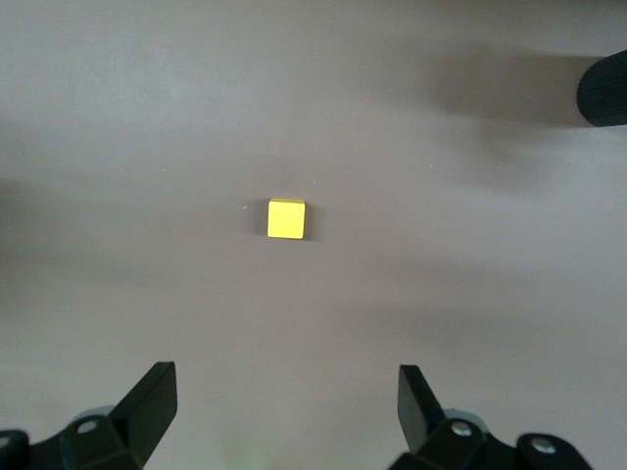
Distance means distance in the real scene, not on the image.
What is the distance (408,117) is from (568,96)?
23.3 cm

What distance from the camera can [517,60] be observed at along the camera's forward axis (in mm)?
531

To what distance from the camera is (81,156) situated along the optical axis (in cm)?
55.5

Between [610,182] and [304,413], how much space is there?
60.6 cm

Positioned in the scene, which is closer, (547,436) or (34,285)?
(547,436)

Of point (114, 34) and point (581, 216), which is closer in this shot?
point (114, 34)

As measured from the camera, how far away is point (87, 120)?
545 millimetres

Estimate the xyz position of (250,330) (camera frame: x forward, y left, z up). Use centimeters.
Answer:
(61.1, 10.6, -15.1)

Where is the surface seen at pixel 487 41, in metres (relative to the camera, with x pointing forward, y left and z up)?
(0.526, -0.240, 0.273)

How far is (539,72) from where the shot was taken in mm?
534

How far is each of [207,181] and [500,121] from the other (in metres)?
0.438

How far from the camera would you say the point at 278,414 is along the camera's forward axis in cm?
64.1

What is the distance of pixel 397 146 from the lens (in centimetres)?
55.4

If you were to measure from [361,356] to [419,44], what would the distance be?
0.481 m

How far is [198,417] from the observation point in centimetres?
64.3

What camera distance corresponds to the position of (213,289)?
0.597 meters

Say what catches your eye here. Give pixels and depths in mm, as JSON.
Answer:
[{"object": "block", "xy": [286, 217], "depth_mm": 527}]

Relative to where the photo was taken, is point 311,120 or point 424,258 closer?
point 311,120
